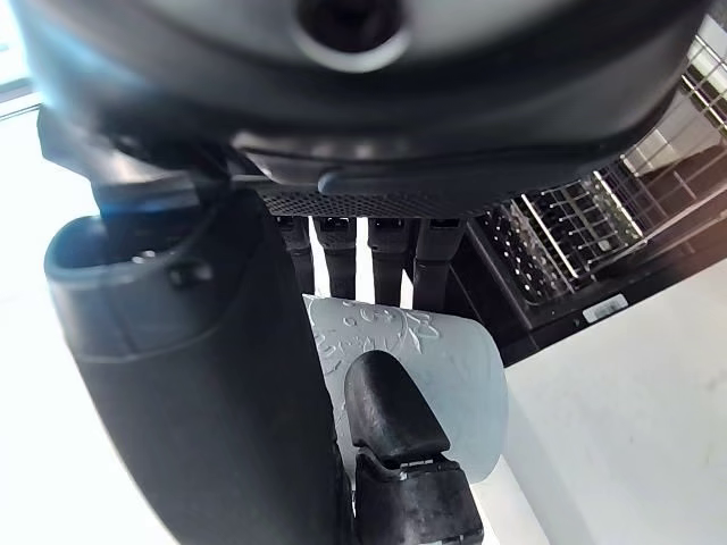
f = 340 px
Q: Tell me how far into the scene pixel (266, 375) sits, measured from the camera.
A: around 56 millimetres
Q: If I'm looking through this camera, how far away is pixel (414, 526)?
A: around 82 millimetres
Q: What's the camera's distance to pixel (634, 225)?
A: around 392 millimetres
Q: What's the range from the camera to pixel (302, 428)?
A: around 65 millimetres
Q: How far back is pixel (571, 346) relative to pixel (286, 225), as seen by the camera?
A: around 220 millimetres
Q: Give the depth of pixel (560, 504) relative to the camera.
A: around 287 millimetres
